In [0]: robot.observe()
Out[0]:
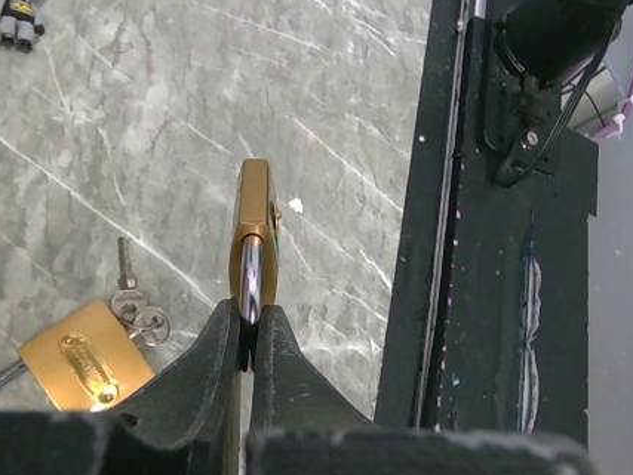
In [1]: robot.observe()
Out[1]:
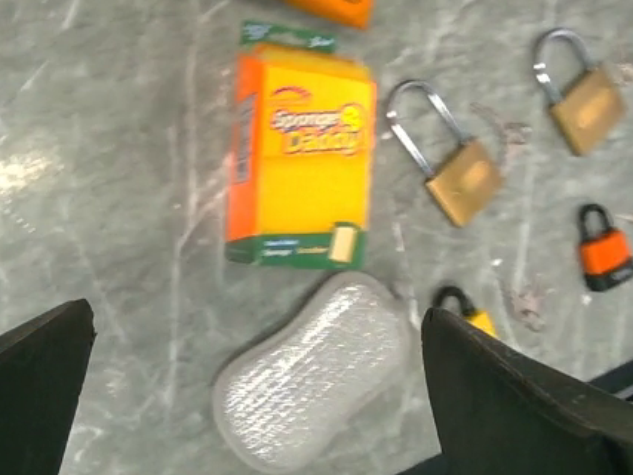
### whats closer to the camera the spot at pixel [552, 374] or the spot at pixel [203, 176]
spot at pixel [552, 374]

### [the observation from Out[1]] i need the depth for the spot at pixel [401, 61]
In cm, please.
43.8

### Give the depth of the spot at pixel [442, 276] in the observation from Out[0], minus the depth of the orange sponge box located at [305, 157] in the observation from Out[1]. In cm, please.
5.1

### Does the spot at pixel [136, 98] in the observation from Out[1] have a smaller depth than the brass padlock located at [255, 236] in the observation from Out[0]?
No

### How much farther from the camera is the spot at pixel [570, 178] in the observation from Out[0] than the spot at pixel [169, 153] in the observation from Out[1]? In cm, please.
8.0

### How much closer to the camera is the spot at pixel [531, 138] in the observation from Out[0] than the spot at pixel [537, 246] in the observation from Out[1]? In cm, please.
6.8

